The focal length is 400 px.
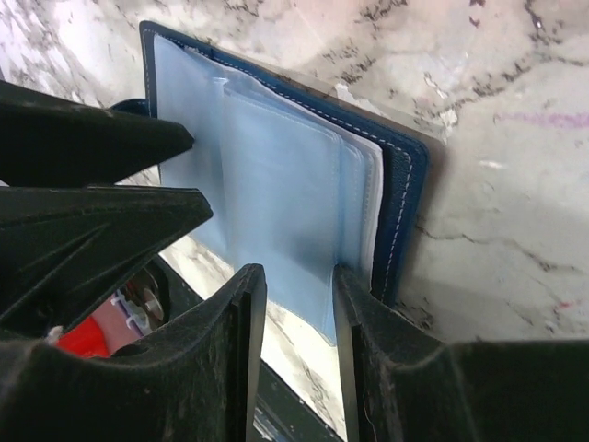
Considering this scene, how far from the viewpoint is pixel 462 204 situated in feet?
0.353

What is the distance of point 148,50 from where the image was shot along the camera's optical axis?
0.636 ft

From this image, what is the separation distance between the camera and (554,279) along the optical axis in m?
0.096

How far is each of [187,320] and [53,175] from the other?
0.119 meters

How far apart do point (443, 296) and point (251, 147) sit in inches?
3.44

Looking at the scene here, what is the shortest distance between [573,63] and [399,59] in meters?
0.041

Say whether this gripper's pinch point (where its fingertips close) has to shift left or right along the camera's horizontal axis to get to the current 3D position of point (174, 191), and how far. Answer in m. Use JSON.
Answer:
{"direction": "left", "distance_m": 0.046}

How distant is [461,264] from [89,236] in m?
0.125

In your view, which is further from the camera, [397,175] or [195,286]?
[195,286]

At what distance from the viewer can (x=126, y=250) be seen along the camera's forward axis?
157mm

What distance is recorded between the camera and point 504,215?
3.92 inches

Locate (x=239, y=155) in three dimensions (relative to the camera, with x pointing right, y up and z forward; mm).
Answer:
(-22, 26, 162)

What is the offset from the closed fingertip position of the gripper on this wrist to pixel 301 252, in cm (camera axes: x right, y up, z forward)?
(0.1, 0.7, 0.8)

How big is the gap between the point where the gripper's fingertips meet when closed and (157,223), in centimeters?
5.6

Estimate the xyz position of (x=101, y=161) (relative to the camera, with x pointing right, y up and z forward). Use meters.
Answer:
(-0.083, 0.026, 0.175)

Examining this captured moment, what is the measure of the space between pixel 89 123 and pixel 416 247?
133mm

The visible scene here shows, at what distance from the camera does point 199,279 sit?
26.9cm

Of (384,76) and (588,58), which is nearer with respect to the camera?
(588,58)

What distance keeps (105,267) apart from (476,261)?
0.441ft

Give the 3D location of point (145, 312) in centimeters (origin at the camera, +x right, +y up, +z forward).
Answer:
(-14.1, -8.7, 38.5)

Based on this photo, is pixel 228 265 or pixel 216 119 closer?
pixel 216 119

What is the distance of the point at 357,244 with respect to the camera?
0.133m

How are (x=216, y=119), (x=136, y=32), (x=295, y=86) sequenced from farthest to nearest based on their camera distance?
(x=136, y=32) → (x=216, y=119) → (x=295, y=86)

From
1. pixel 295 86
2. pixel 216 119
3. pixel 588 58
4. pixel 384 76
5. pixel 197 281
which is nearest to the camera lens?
pixel 588 58

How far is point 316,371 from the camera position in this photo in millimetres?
203

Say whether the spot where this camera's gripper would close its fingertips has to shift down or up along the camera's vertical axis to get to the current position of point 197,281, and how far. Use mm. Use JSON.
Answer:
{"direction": "down", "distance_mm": 21}

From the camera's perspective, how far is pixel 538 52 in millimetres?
81
